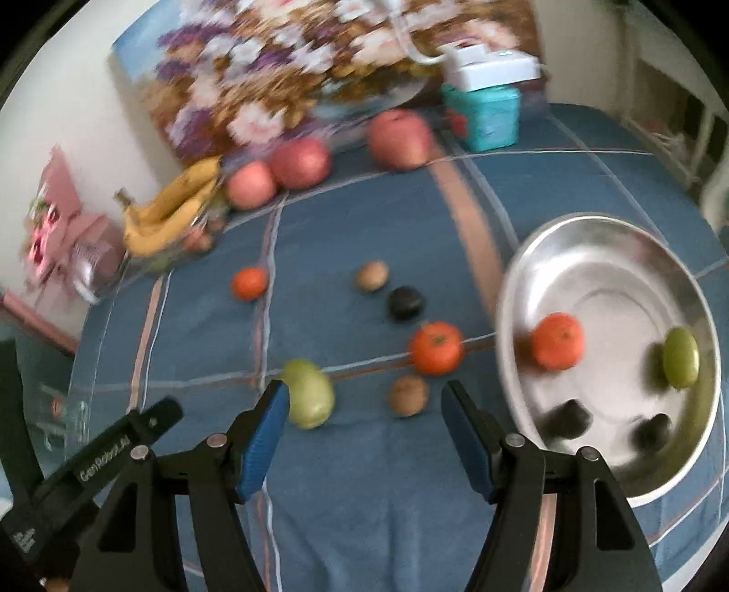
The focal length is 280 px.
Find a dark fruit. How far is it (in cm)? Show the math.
Location: (405, 302)
Edge pixels: (386, 308), (424, 298)
Apparent size = √((424 − 386)² + (308 − 298)²) = 39 px
Physical size ≈ 3.0 cm
Distance = focal length × physical size / apparent size = 280 × 3.0 / 39 = 21.5 cm
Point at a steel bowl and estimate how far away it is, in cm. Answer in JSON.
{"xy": [587, 236], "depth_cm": 17.6}
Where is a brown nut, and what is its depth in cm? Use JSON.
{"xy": [407, 395], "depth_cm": 16.7}
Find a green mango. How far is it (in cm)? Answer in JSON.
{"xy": [308, 392], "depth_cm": 17.5}
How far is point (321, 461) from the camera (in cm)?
17.9
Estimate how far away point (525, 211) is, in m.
0.218
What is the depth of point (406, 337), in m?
0.205
